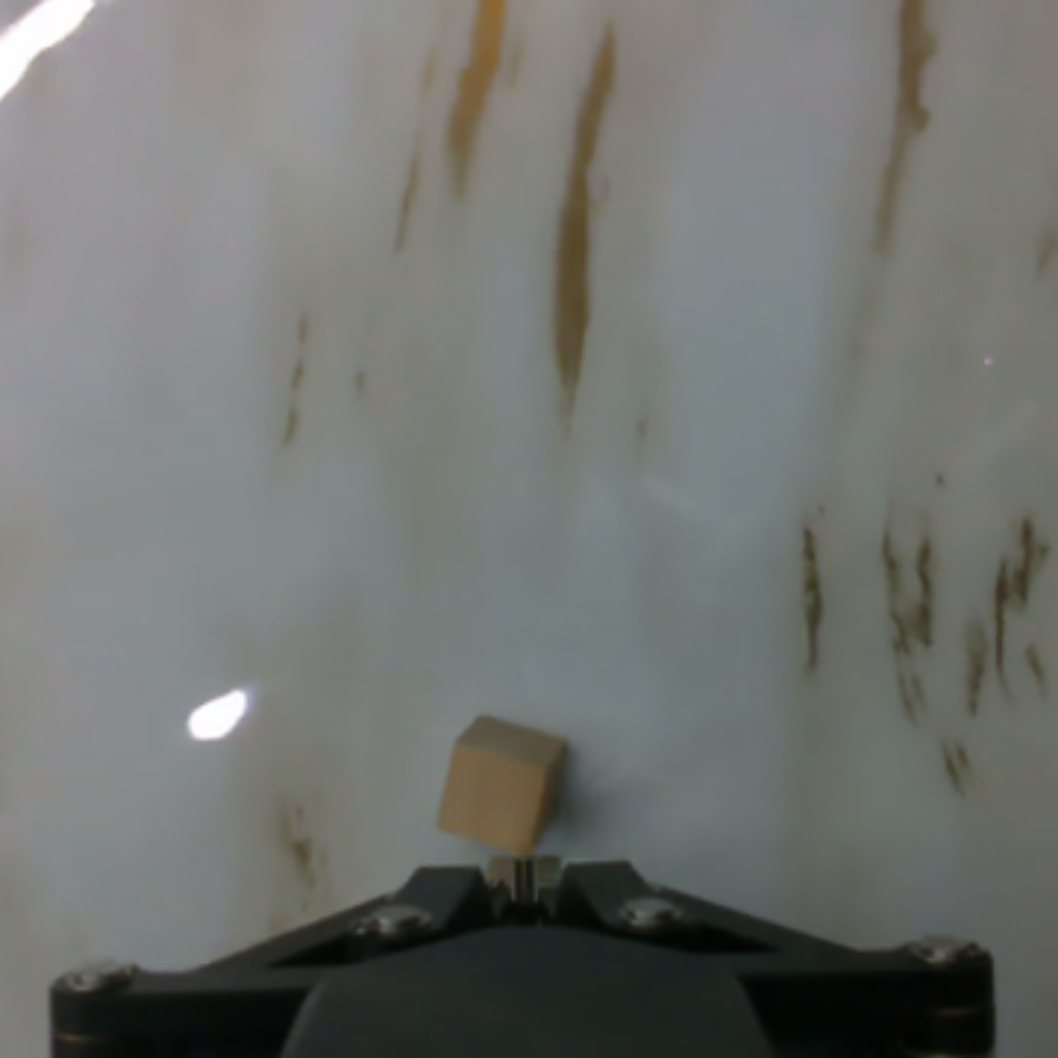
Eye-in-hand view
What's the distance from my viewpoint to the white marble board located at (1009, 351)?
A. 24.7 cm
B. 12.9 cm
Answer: A. 24.7 cm
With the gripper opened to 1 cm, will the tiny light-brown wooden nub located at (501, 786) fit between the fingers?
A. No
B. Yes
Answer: A. No
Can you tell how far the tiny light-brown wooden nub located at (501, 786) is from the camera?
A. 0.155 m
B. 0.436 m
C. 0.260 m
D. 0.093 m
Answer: C. 0.260 m
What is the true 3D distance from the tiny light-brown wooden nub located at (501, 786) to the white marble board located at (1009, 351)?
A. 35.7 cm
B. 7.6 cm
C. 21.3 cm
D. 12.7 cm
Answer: D. 12.7 cm
